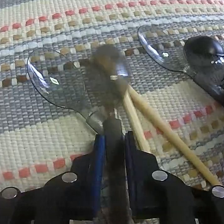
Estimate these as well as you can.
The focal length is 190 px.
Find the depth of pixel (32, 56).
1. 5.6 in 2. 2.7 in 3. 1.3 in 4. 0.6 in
1. 5.6 in

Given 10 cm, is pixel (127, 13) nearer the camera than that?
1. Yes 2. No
2. No

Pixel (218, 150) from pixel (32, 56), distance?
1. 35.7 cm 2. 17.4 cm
2. 17.4 cm

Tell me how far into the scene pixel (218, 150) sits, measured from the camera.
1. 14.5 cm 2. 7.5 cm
1. 14.5 cm

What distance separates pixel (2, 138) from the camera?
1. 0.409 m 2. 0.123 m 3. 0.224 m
2. 0.123 m

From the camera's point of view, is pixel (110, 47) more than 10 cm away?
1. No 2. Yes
2. Yes

